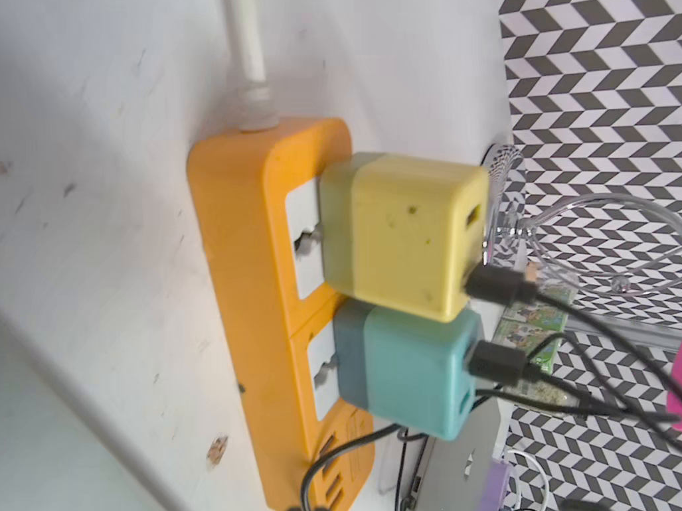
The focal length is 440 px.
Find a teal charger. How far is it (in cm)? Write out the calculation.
Position in the image: (405, 377)
Edges: (337, 365), (469, 374)
Span in pixels = √((469 − 337)² + (374 − 365)²) = 132 px
Real span ≈ 4.6 cm
Depth = focal length × real span / span in pixels = 440 × 4.6 / 132 = 15.3 cm
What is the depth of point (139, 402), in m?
0.137
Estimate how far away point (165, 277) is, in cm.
14.0
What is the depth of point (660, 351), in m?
0.767
